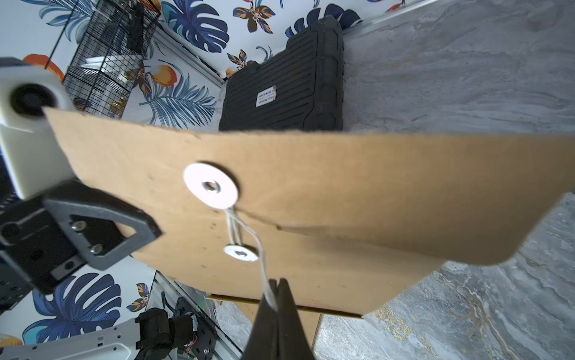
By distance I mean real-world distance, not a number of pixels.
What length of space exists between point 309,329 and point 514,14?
574mm

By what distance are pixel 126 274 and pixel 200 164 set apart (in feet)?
2.730

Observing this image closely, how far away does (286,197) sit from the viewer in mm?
80

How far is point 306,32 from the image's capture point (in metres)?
0.471

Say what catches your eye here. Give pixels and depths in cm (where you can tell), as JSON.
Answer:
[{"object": "white string", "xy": [262, 267]}, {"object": "flap disc", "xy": [211, 186], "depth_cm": 8.7}]

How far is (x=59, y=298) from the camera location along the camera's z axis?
0.560 metres

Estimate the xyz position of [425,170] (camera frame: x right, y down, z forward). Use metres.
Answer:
(0.038, -0.001, 0.051)

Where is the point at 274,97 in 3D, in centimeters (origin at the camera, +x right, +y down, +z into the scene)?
(-1.0, -17.7, 48.3)

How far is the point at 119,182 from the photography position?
4.56 inches

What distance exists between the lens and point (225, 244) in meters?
0.133

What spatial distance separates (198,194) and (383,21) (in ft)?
1.819

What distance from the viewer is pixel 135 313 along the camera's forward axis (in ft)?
2.305

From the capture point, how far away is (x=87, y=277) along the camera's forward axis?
60.3cm

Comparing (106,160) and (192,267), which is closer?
(106,160)

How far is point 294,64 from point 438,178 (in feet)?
1.580

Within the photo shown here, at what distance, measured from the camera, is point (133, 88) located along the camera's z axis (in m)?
0.661

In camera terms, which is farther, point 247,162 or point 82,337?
point 82,337

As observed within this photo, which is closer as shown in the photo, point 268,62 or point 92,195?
point 92,195
